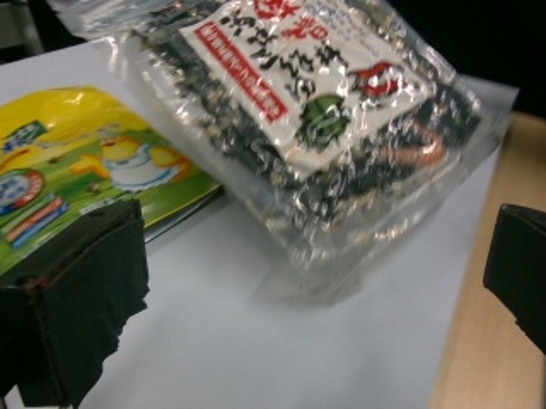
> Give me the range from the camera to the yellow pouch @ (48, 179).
0.226 m
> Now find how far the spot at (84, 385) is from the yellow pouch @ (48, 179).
0.194 m
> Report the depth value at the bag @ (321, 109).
0.196 m
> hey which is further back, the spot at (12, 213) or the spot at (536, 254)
the spot at (12, 213)
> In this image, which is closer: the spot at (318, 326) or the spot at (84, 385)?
the spot at (84, 385)
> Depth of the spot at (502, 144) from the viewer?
0.357 m
